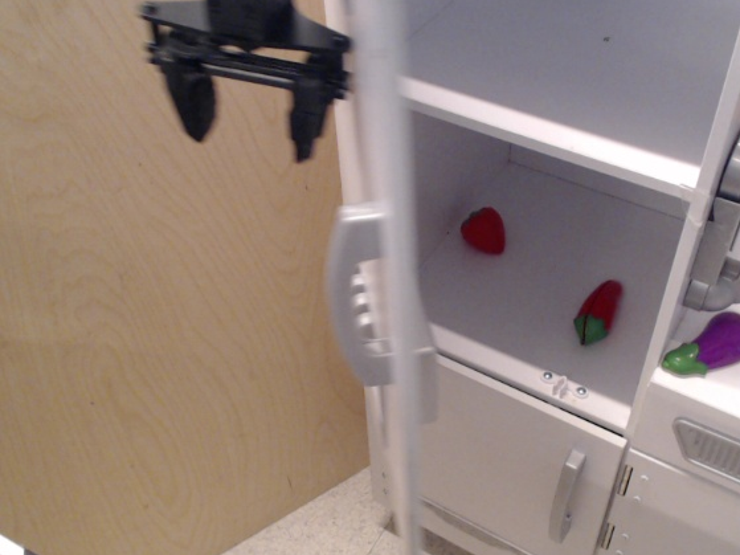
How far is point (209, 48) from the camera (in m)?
0.399
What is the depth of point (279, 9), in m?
0.383
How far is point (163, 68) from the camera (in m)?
0.393
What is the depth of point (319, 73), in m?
0.384
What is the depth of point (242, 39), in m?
0.374
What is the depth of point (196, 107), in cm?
41.2
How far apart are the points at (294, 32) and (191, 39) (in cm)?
5.7
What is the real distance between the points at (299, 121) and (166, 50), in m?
0.071
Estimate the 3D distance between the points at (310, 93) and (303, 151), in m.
0.038
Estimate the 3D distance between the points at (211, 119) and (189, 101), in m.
0.029
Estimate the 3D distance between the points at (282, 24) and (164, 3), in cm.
5.9
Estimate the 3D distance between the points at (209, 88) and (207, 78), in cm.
0.7
